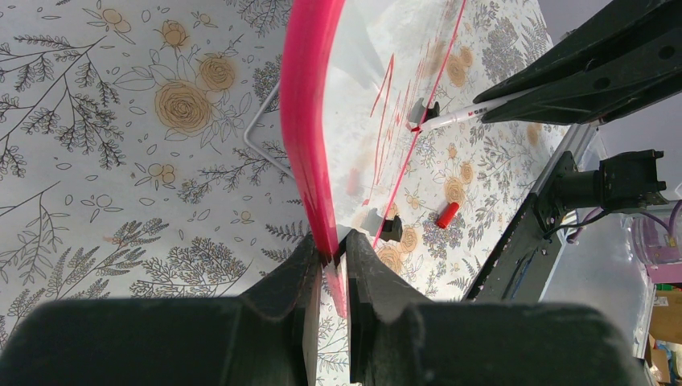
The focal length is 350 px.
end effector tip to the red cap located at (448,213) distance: 299 mm
